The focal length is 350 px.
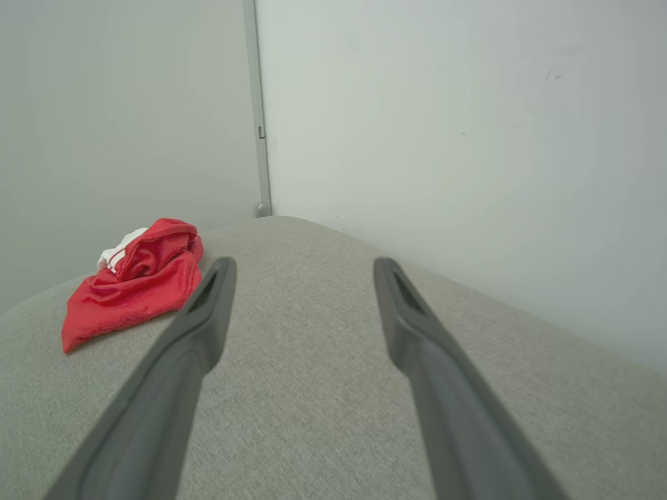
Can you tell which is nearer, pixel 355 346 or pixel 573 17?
pixel 355 346

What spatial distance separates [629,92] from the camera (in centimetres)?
42.6

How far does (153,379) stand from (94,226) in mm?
831

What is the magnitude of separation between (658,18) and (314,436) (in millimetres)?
564

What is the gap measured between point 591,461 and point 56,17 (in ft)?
3.139

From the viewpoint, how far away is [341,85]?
0.714m

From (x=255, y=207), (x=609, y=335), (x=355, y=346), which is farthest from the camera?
(x=255, y=207)

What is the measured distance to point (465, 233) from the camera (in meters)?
0.624

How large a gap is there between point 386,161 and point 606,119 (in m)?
0.342

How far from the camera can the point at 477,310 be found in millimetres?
420

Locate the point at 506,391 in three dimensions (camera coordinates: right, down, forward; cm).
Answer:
(14.7, 12.1, 30.5)

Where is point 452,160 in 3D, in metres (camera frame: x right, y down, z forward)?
(0.200, -0.152, 0.602)

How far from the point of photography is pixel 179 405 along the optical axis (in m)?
0.064

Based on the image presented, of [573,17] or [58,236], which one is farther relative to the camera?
[58,236]

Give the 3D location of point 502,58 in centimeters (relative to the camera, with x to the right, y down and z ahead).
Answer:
(24.1, -27.5, 50.7)

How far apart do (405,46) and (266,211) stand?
0.595 meters

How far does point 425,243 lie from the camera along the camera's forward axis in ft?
2.247

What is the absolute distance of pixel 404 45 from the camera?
59.9 cm

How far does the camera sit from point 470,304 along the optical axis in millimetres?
434

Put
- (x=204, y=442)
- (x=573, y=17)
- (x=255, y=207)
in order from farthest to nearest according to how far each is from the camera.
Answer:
(x=255, y=207)
(x=573, y=17)
(x=204, y=442)

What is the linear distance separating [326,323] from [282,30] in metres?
0.728

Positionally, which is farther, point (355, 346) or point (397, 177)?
point (397, 177)

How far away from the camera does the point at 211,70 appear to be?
30.78 inches
